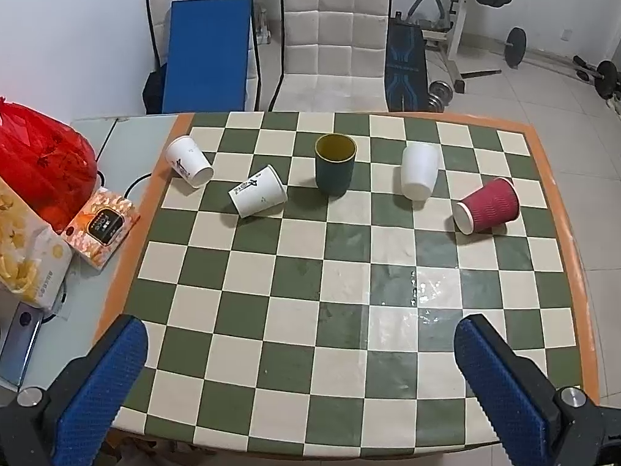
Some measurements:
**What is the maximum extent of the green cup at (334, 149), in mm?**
117

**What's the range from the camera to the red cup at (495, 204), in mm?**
628

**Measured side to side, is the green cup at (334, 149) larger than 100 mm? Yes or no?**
No

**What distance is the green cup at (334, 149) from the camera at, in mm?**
683

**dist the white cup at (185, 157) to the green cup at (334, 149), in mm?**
289

